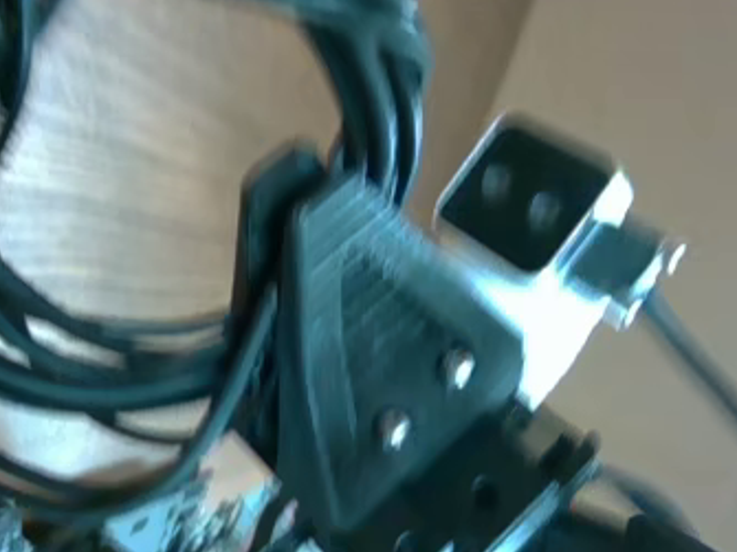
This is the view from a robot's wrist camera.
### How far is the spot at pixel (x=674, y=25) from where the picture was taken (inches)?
The spot at pixel (x=674, y=25) sits about 31.3 inches away.

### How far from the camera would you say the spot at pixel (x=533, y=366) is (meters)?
I'd estimate 0.209 meters.

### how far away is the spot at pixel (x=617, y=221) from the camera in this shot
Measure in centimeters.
That's 21.0 centimeters.

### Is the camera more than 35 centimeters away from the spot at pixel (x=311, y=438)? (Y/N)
N

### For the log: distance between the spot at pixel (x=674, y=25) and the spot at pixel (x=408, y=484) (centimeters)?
Around 77.3 centimeters.

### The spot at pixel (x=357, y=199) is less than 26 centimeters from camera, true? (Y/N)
Y

